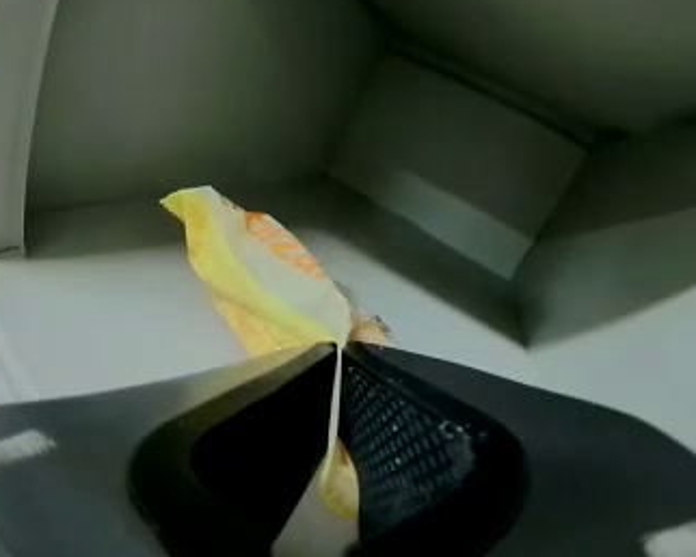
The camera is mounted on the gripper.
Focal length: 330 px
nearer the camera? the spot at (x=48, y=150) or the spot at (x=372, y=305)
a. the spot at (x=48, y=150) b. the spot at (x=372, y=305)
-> a
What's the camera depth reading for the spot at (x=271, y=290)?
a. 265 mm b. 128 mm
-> b
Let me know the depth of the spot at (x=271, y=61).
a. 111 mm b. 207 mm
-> b
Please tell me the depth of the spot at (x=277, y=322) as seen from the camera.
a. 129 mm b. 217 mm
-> a
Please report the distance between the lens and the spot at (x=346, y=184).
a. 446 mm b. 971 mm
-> a
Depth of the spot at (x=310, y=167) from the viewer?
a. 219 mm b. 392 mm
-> b
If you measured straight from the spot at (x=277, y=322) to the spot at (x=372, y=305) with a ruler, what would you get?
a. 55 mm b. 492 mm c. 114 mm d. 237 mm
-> c
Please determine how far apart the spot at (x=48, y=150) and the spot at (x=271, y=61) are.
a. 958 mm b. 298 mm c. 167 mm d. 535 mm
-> c
